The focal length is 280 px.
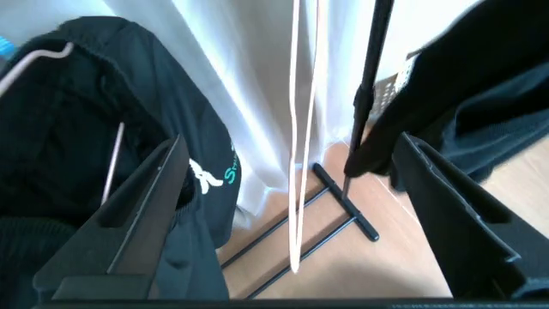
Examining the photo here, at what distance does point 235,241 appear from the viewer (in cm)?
122.9

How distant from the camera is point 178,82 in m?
0.41

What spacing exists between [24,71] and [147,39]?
0.466 feet

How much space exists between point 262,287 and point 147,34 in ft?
3.44

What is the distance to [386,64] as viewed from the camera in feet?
3.21

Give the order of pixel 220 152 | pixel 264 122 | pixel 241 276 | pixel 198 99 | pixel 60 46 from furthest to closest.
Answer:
pixel 241 276 > pixel 264 122 > pixel 220 152 > pixel 198 99 > pixel 60 46

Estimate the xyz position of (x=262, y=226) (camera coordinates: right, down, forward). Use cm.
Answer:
(-4.3, 32.1, 123.9)

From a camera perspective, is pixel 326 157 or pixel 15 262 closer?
pixel 15 262

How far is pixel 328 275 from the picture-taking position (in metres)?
1.12

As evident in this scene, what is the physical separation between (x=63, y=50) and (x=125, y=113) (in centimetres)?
8.2

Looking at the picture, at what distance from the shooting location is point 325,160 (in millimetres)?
1304

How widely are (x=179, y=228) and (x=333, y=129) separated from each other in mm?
986

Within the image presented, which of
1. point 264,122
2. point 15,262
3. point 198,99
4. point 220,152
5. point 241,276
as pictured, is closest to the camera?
point 15,262

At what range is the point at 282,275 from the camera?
1.14 metres

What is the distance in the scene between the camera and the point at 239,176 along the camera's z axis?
0.67m

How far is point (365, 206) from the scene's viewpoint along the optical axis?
119.4 cm

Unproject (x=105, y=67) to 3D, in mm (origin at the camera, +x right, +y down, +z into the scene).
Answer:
(-177, -91, 297)

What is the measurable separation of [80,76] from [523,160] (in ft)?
4.92

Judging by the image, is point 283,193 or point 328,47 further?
point 283,193

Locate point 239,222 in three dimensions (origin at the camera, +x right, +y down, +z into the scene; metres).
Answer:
(-0.135, 0.287, 1.161)

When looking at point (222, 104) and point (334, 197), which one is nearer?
point (222, 104)

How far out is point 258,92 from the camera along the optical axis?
71.3 cm

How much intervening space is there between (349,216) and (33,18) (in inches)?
44.75
